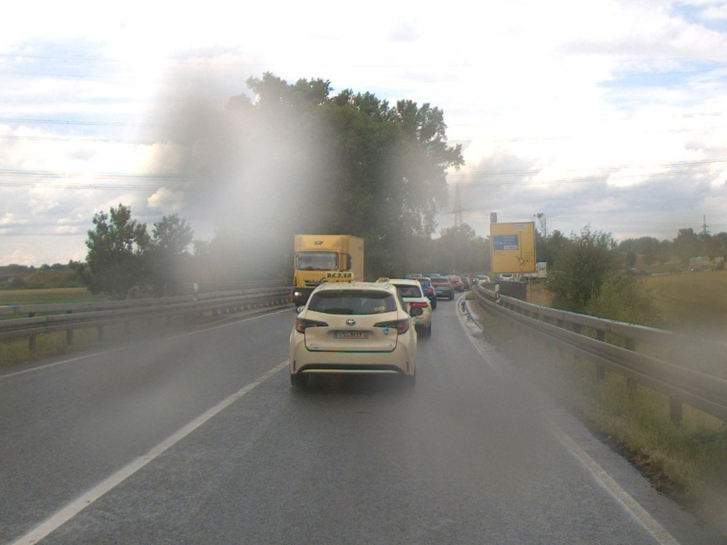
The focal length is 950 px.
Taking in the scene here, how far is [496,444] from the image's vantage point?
29.2 feet

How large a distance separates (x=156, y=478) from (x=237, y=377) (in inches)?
295

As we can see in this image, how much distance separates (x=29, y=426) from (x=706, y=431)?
6.65 meters

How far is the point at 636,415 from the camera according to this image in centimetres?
955

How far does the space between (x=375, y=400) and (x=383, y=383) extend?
0.86 metres

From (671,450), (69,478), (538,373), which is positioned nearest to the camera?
(69,478)

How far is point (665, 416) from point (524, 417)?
1.51 metres

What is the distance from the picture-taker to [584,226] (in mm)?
27380

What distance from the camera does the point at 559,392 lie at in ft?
40.5

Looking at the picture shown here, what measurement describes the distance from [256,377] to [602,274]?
15086 millimetres

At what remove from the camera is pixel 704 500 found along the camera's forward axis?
6.34m

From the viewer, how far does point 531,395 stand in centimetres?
1252

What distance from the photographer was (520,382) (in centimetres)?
1424

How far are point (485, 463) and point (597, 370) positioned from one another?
6.80 metres

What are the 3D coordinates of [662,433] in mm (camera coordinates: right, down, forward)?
(2832, 1454, 8913)

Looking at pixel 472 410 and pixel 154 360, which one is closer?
pixel 472 410

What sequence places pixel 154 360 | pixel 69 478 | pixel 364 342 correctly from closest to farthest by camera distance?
pixel 69 478 < pixel 364 342 < pixel 154 360

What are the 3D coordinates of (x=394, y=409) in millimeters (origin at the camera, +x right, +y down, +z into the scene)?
(368, 1538, 11216)

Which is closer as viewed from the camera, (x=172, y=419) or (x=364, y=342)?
(x=172, y=419)

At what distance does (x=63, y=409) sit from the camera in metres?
11.1

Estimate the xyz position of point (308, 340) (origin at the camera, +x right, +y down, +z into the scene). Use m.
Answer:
(-0.72, 0.85, 12.45)

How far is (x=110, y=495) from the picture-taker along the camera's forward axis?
694 cm
